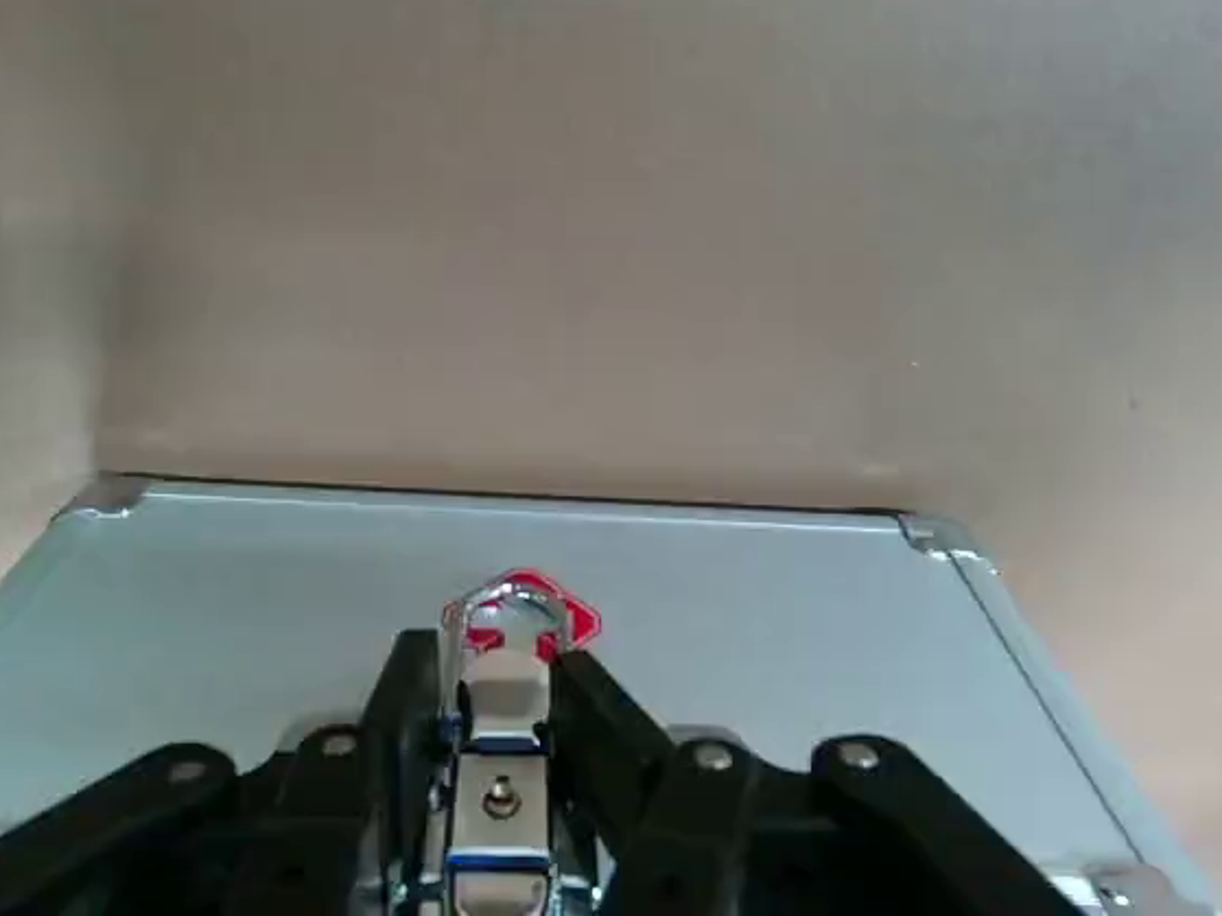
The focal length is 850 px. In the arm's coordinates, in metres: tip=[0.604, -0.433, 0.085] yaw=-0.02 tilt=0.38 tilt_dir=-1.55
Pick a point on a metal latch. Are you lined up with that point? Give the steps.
Metal latch: at (501, 796)
Going straight down, the gripper lands at: (507, 678)
Offset right in the picture ≈ 0.000 m
Offset up in the picture ≈ -0.003 m
Picture right, in the arm's axes = (cos(yaw), sin(yaw)) = (cos(-0.02), sin(-0.02)) = (1.000, -0.020)
Picture up, in the arm's axes = (-sin(yaw), cos(yaw)) = (0.020, 1.000)
Move = offset right × picture right + offset up × picture up = 0.000 × (1.000, -0.020) + (-0.003) × (0.020, 1.000) = (0.000, -0.003) m
New position = tip + move = (0.604, -0.433) + (0.000, -0.003) = (0.604, -0.436) m
Length of the move = √(0.000² + (-0.003)²) = 0.003 m
Lined up (within 0.02 m)? 0.003 < 0.02, so yes
